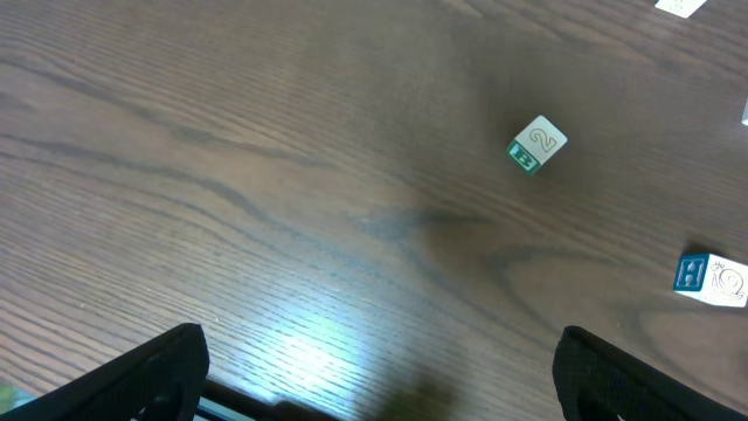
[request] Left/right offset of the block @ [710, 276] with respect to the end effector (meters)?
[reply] 0.240 m to the right.
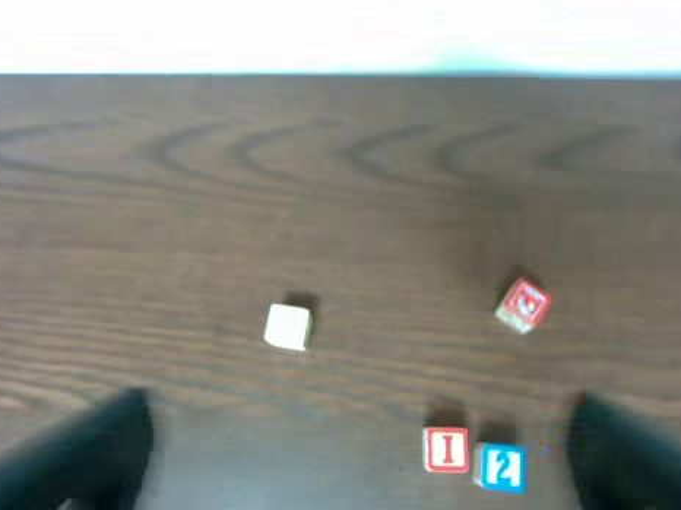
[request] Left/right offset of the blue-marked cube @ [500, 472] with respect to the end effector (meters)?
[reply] 0.107 m to the right.
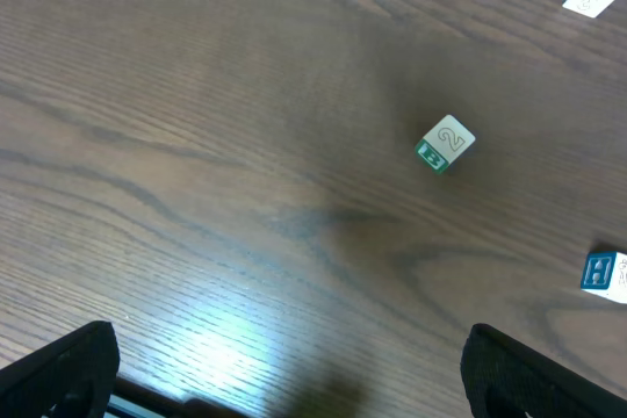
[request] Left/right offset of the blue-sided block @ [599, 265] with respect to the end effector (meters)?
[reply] 0.242 m to the right.
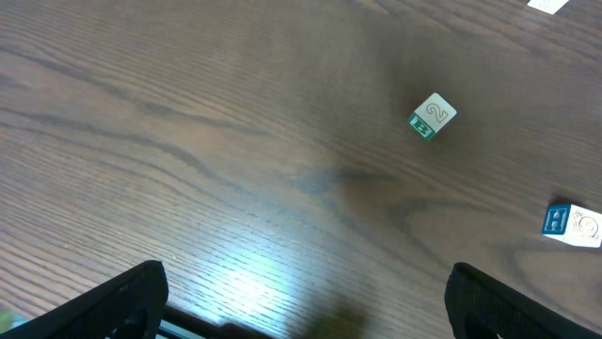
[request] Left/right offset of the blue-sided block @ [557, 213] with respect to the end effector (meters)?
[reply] 0.243 m to the right.
